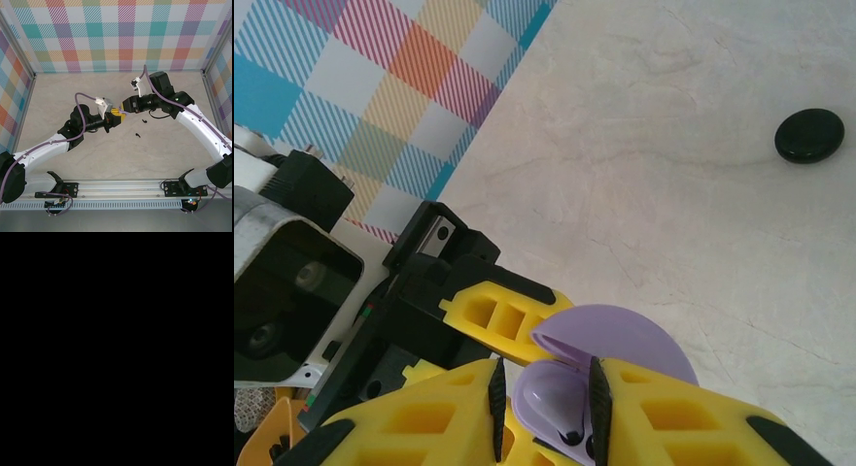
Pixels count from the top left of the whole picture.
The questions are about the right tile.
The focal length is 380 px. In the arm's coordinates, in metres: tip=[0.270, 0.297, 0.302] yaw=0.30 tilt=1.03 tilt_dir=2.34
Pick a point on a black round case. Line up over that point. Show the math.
Black round case: pixel (809, 135)
Spot straight below the gripper: (579, 380)
Gap right in the image ≈ 0.083 m
Gap up in the image ≈ 0.199 m
Image right, in the arm's axes = (cos(yaw), sin(yaw)) = (cos(0.30), sin(0.30)) = (0.955, 0.296)
Image up, in the arm's axes = (-sin(yaw), cos(yaw)) = (-0.296, 0.955)
Move = gap right × image right + gap up × image up = 0.083 × (0.955, 0.296) + 0.199 × (-0.296, 0.955) = (0.020, 0.215) m
Goal = tip + move = (0.270, 0.297) + (0.020, 0.215) = (0.290, 0.512) m
Length of the move = √(0.020² + 0.215²) = 0.216 m
Lined up already (within 0.02 m)? 0.216 ≥ 0.02, so no
